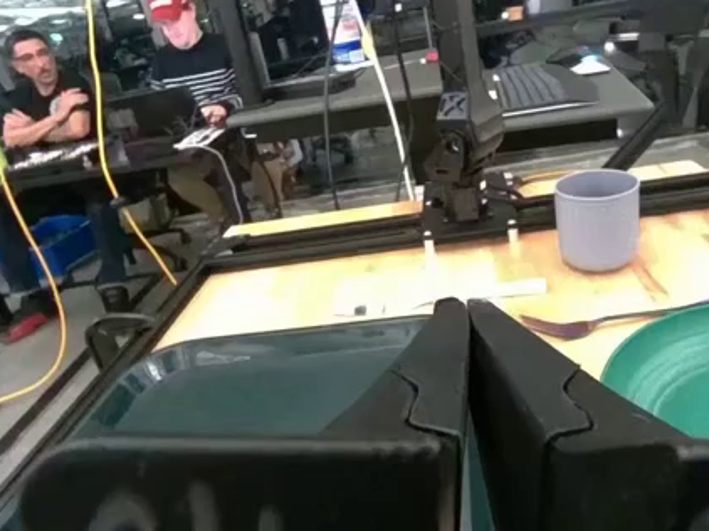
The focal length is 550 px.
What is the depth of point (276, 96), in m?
1.16
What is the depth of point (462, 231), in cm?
70.7
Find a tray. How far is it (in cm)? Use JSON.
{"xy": [247, 380], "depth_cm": 51.3}
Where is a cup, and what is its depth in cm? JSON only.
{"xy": [597, 219], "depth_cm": 55.9}
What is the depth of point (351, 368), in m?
0.51
